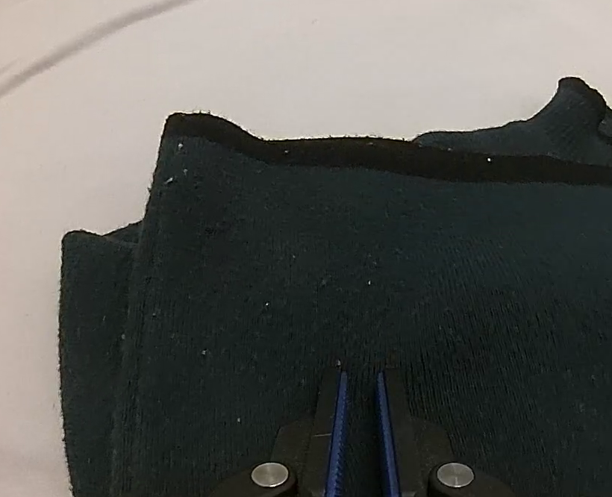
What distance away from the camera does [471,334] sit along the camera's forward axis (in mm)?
116

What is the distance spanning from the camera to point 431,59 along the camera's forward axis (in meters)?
0.219

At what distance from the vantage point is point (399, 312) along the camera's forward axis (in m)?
0.122

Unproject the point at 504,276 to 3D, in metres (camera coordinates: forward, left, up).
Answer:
(0.126, -0.058, -0.008)

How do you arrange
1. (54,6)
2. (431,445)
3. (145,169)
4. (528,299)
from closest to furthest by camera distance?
(431,445) → (528,299) → (145,169) → (54,6)

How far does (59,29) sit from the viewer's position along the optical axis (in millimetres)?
295

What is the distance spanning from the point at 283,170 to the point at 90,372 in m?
0.090

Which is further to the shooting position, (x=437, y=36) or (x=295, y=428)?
(x=437, y=36)

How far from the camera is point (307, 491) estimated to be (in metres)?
0.074

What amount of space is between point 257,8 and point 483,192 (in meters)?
0.213

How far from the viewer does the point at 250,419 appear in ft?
0.337

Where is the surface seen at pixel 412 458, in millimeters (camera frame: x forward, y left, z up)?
(80, -20, -40)

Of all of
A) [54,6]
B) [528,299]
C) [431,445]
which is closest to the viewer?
[431,445]

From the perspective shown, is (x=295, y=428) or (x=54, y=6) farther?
(x=54, y=6)

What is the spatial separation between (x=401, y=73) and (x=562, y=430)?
0.563 feet

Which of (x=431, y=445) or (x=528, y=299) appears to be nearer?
(x=431, y=445)

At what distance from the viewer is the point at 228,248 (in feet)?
0.436

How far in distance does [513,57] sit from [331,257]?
185 mm

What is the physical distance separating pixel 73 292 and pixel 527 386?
0.431 feet

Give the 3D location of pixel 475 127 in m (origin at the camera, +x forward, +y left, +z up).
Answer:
(0.176, -0.068, 0.051)

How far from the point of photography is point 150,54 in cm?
23.3

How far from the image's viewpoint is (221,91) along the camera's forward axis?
197mm

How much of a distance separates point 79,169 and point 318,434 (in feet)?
0.472
